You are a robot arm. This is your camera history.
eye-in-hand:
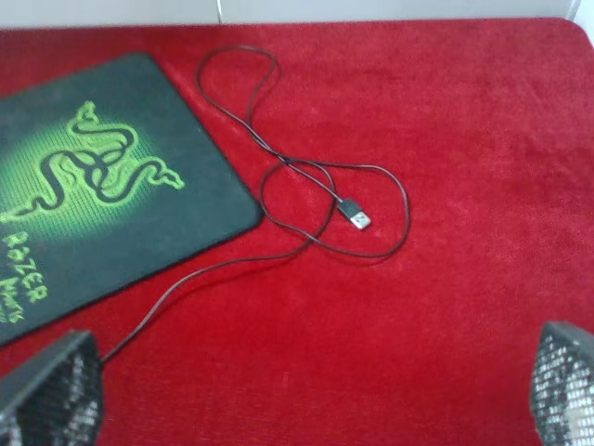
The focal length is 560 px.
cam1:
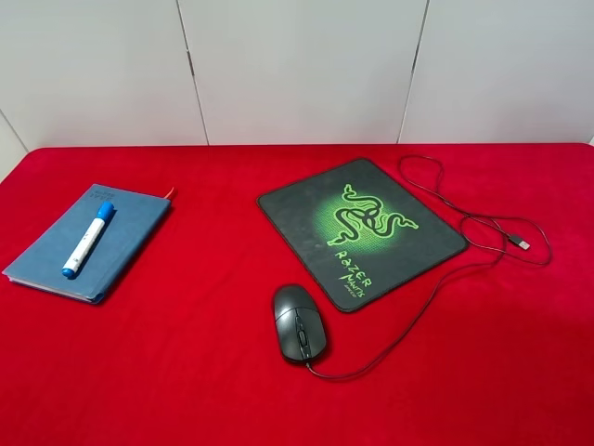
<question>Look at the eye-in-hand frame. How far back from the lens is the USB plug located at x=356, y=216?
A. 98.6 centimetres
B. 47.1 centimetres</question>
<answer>B. 47.1 centimetres</answer>
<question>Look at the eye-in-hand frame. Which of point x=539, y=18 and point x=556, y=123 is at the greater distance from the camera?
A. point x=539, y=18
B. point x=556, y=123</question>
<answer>A. point x=539, y=18</answer>
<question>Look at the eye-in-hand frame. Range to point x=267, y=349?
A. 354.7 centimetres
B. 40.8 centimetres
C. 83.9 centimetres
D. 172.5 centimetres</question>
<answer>B. 40.8 centimetres</answer>
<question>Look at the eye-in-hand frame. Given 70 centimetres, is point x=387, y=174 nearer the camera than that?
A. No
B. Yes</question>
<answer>B. Yes</answer>
